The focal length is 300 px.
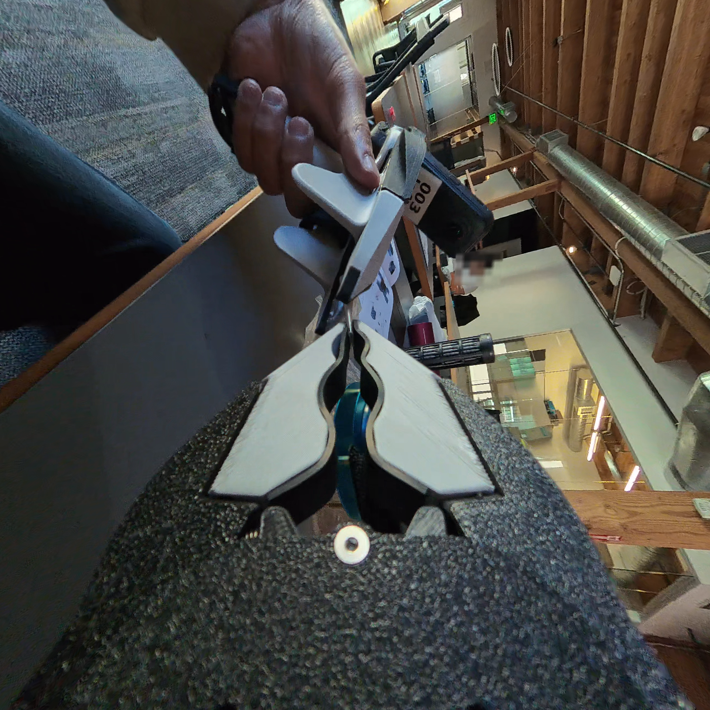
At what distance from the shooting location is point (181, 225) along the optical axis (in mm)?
1079

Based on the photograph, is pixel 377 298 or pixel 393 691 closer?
pixel 393 691

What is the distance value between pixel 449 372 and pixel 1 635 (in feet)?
5.97

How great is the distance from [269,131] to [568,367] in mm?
5834

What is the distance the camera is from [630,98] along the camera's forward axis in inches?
161.21

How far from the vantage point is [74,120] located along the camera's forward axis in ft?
2.67

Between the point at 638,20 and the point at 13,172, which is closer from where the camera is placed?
the point at 13,172

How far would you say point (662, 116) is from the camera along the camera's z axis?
131.10 inches

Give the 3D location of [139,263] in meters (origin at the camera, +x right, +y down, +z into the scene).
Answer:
(-0.237, -0.100, 0.327)

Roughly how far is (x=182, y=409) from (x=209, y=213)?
4.251 ft

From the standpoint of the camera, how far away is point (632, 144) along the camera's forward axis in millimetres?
3943

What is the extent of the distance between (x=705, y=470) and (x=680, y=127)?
3.70m

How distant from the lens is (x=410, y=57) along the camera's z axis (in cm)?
116.4

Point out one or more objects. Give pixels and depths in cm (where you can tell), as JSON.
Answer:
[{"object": "black ribbed grip", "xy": [449, 351], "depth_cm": 56.2}, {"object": "bag", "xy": [337, 320]}]

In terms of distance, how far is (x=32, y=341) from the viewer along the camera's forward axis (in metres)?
0.67

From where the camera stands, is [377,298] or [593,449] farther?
[593,449]

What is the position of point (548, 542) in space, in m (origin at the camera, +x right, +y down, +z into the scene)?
(0.036, 0.035, 0.055)

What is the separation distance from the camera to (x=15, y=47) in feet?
2.36
